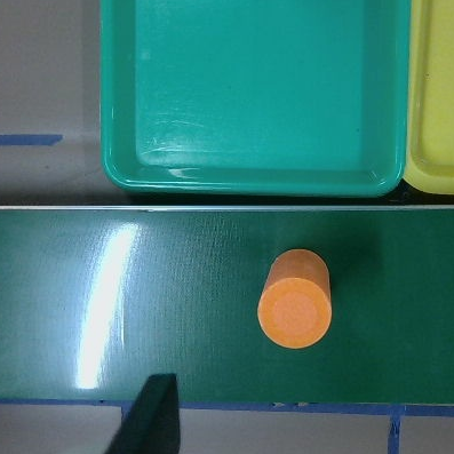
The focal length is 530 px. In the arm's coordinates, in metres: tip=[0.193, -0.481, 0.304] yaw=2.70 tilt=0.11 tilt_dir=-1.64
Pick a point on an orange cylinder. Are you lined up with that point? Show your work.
Orange cylinder: at (293, 311)
Going straight down, the gripper lands at: (328, 279)
Gap right in the picture ≈ -0.020 m
Gap up in the picture ≈ -0.013 m
Picture right, in the arm's axes = (cos(yaw), sin(yaw)) = (cos(2.70), sin(2.70)) = (-0.904, 0.427)
Picture up, in the arm's axes = (-sin(yaw), cos(yaw)) = (-0.427, -0.904)
Move = gap right · picture right + gap up · picture up = -0.020 · (-0.904, 0.427) + (-0.013) · (-0.427, -0.904) = (0.024, 0.003) m
Target = tip + move = (0.193, -0.481) + (0.024, 0.003) = (0.217, -0.478) m
Length of the move = √(0.024² + 0.003²) = 0.024 m
Lined up (within 0.02 m)? 0.024 ≥ 0.02, so no
